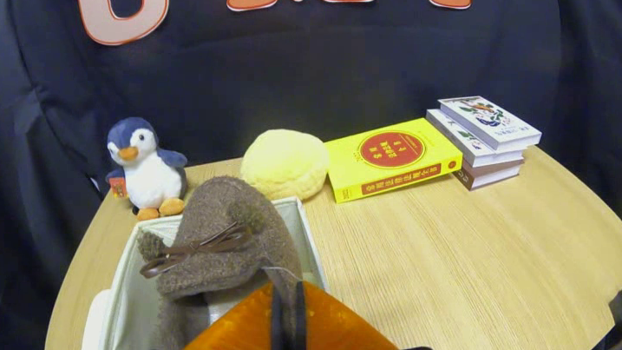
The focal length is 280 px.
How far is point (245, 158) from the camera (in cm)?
49.7
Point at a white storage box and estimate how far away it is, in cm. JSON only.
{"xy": [121, 296], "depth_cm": 20.1}
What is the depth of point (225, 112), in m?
0.706
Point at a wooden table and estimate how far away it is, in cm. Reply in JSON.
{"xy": [464, 270], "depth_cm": 33.3}
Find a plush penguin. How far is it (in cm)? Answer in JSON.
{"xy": [145, 168], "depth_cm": 46.8}
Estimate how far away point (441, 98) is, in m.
0.728
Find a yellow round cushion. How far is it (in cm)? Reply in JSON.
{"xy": [284, 163], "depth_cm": 46.7}
